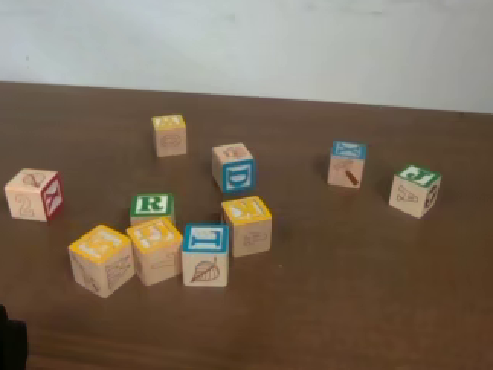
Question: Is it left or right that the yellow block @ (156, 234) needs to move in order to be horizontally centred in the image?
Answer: right

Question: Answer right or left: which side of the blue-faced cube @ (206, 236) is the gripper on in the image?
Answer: right

